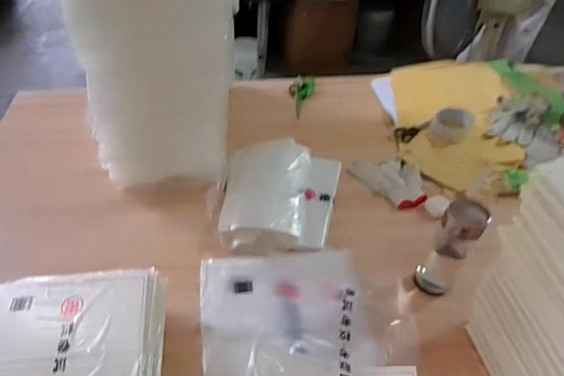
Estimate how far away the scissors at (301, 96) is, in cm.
125.1
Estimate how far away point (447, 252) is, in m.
0.70
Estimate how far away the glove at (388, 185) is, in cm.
96.0
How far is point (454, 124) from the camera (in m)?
1.00
